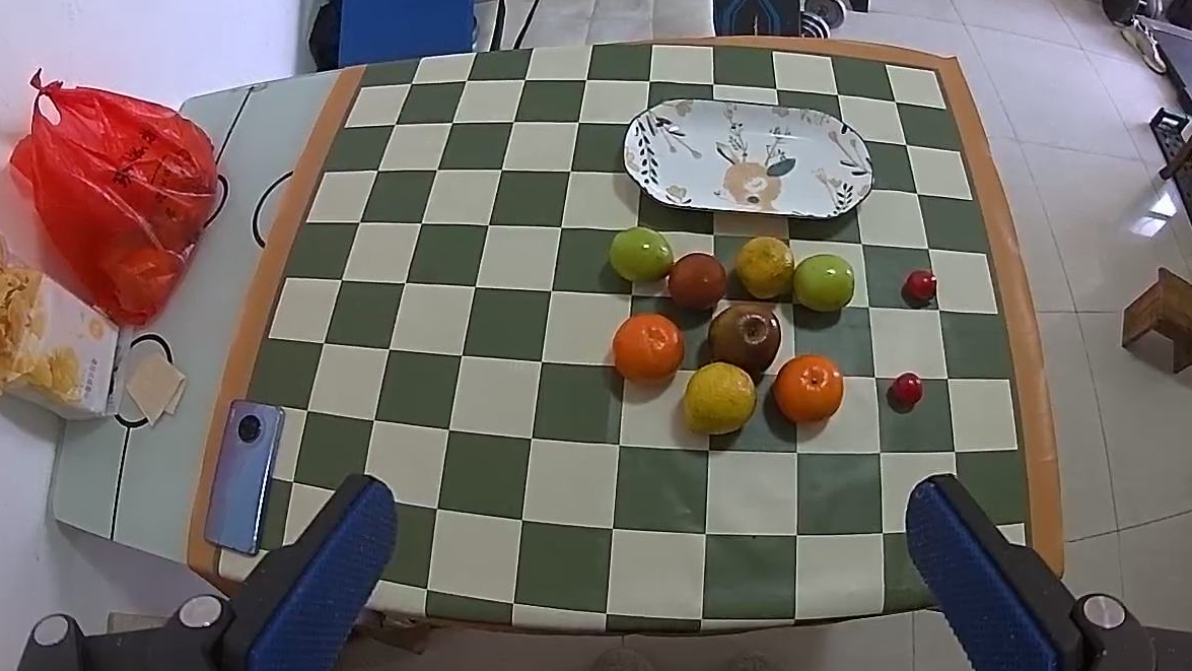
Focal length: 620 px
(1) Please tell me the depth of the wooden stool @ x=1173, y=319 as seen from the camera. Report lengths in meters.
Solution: It's about 1.169 m away.
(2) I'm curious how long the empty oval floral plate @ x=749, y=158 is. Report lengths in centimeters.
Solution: Roughly 28.1 cm at its longest.
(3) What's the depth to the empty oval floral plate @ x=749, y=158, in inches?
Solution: Somewhere near 26.7 in.
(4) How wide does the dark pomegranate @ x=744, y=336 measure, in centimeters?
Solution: Close to 6.3 cm.
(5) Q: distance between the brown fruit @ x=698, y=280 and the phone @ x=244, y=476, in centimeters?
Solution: The distance is about 49.2 cm.
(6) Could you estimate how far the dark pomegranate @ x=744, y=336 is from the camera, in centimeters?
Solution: 53.2 cm, roughly.
